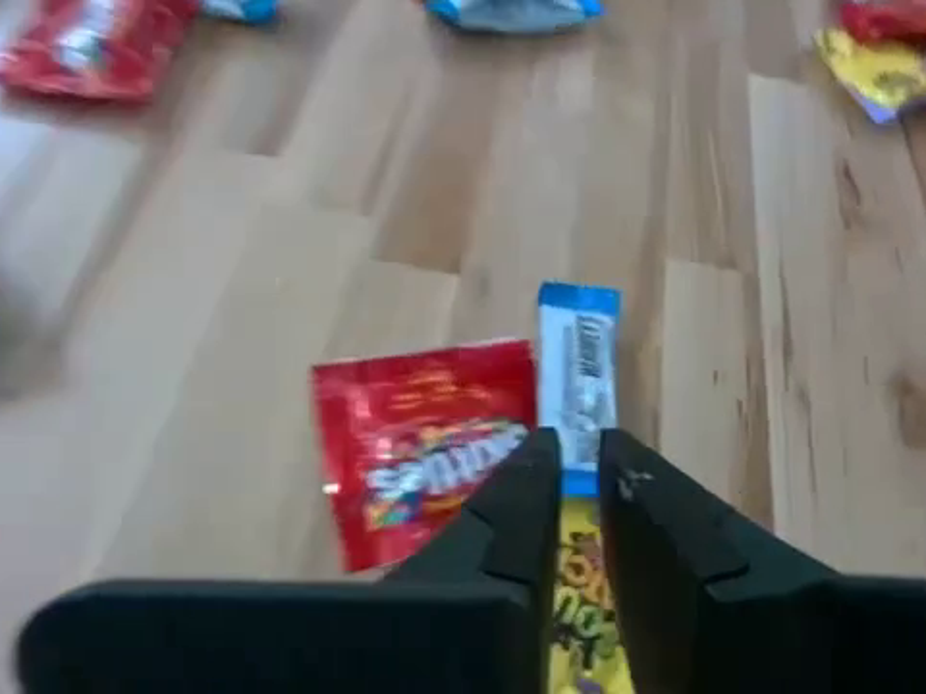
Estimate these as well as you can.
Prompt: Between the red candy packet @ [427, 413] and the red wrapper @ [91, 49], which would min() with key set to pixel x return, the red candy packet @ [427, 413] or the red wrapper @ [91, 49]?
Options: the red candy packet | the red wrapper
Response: the red wrapper

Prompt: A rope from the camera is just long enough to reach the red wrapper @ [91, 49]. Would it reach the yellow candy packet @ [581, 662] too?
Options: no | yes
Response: yes

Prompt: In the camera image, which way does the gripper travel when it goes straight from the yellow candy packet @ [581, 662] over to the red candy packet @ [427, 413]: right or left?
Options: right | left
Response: left

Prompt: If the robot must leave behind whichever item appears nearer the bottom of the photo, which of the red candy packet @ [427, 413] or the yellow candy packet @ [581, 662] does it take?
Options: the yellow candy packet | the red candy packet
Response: the red candy packet

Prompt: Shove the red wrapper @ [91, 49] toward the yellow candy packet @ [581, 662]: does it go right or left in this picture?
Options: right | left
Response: right

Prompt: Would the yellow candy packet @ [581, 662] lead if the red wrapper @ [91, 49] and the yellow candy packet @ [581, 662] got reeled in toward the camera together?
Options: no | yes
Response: yes

